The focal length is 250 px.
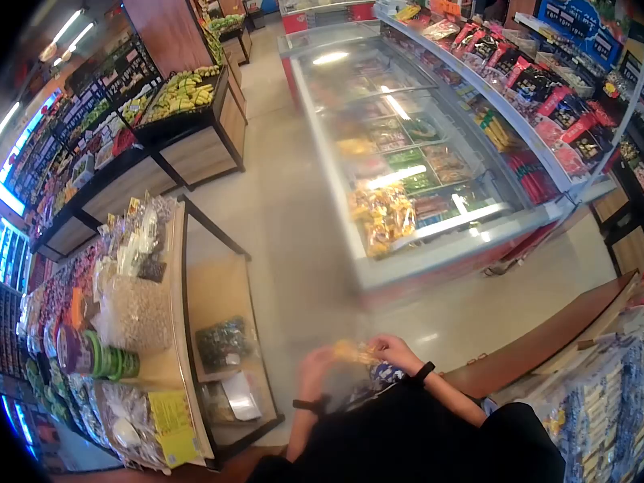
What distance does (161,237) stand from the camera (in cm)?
91.1

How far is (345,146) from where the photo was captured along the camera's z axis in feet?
3.945

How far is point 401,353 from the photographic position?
49.9cm

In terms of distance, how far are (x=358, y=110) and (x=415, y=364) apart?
1361 mm

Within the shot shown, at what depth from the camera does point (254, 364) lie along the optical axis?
1295 millimetres

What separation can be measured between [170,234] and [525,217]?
4.933 ft

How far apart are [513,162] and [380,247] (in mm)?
677

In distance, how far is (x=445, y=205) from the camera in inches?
38.07

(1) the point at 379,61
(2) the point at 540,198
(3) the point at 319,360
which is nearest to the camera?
(3) the point at 319,360

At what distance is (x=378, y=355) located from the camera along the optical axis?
54.4cm

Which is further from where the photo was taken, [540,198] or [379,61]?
[379,61]

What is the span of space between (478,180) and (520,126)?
38.9 centimetres

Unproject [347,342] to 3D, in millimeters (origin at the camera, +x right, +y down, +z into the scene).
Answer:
(66, 278, 641)

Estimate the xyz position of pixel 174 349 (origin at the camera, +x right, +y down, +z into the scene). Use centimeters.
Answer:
(-55.8, 39.6, 73.7)

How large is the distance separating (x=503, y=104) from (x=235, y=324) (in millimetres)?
1770

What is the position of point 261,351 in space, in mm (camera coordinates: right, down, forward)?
(-381, 668, 1377)

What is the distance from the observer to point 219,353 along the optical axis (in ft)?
4.270

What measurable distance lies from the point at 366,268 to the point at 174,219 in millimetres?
864

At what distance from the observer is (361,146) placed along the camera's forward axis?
3.914ft

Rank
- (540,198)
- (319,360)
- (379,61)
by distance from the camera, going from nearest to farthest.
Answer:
(319,360), (540,198), (379,61)

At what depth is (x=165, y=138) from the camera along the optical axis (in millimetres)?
1538
